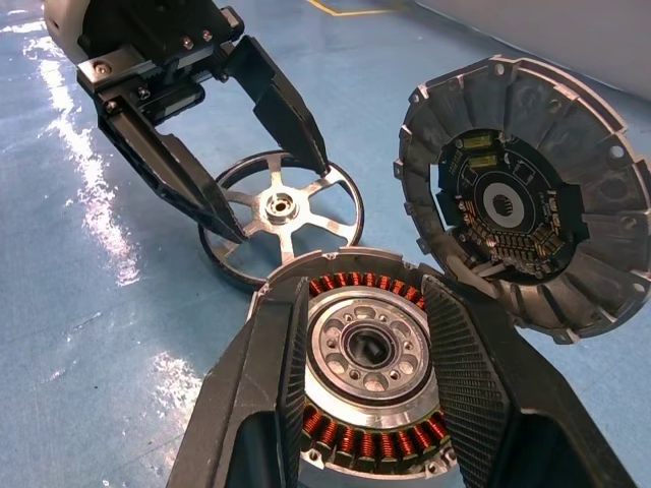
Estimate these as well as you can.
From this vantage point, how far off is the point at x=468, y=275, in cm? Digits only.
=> 15.3
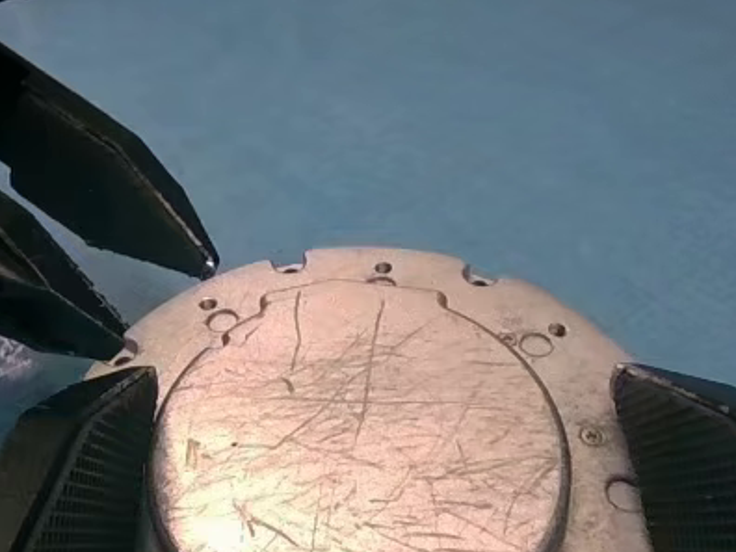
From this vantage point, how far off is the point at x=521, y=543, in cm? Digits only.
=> 8.5
